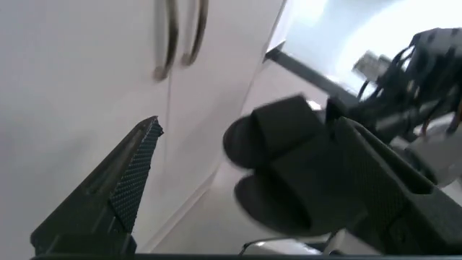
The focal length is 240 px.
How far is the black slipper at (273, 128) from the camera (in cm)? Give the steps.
Real size ≈ 12.8 cm
Edges: (227, 155), (310, 107)
Apparent size = sqrt((310 - 227)^2 + (155 - 107)^2) = 96 px
Depth = focal length * real size / apparent size = 240 * 12.8 / 96 = 32.0 cm
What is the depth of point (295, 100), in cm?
32.6
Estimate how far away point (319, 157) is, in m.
0.29
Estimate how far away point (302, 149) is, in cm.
29.2
